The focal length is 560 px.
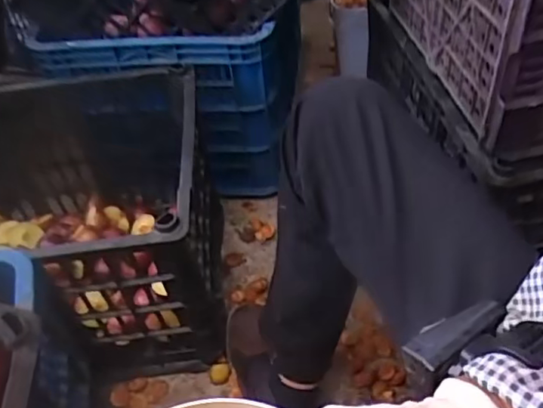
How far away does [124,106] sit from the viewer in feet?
2.858

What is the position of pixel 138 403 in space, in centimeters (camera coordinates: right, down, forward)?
(-18.6, 28.0, 77.1)

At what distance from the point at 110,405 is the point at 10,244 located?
0.299 meters

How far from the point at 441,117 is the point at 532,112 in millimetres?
137

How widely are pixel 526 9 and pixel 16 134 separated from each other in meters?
0.705

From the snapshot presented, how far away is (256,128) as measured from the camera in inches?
36.97

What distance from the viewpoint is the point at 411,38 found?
2.842 feet

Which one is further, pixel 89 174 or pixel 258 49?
pixel 89 174

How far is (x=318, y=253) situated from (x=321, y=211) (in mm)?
50

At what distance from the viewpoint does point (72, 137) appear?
89.3 centimetres

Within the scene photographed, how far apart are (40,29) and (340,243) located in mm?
645

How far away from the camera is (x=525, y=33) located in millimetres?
585

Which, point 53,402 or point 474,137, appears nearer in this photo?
point 53,402

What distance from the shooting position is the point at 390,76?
102.6 centimetres

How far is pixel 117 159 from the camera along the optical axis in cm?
93.3

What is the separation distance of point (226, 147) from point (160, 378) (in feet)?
1.287

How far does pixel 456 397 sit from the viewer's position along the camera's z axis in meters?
0.287

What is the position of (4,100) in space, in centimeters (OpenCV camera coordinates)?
(-38.0, -14.3, 82.9)

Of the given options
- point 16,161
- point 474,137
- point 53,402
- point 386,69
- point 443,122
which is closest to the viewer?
point 53,402

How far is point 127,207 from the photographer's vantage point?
0.981 metres

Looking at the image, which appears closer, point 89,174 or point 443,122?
point 443,122

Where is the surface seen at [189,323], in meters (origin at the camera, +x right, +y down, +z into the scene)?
(-0.108, 0.160, 0.736)

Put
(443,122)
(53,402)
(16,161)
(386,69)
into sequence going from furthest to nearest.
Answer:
1. (386,69)
2. (16,161)
3. (443,122)
4. (53,402)
